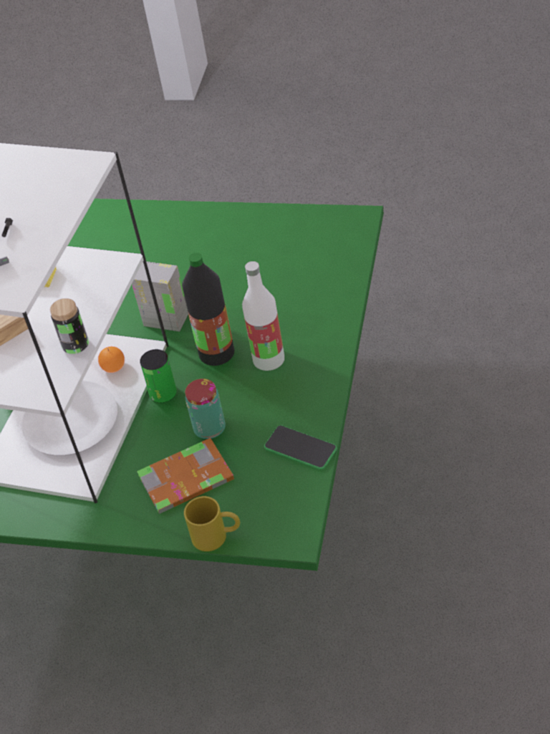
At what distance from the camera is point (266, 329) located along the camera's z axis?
9.223ft

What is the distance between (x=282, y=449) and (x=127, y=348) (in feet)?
1.693

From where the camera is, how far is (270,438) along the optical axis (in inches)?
108.55

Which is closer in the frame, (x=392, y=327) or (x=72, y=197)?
(x=72, y=197)

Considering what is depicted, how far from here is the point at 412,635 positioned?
3132mm

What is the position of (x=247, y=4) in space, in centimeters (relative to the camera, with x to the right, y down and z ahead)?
(-11.9, -156.2, 529.8)

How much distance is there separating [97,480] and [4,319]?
1.346ft

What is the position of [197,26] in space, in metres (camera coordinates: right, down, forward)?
(-0.307, -1.341, 4.845)

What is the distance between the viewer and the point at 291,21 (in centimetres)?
516.2

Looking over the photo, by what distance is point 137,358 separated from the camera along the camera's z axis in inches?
116.89

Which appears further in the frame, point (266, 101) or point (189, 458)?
point (266, 101)

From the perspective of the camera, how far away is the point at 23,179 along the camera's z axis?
255.4cm

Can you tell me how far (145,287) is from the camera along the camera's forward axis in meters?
2.953

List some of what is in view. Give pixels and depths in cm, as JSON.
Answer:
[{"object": "book", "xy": [185, 475], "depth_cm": 270.7}]

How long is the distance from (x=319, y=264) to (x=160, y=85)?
82.64 inches

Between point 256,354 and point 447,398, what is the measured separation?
961mm

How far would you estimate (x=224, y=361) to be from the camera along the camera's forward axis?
2939 mm
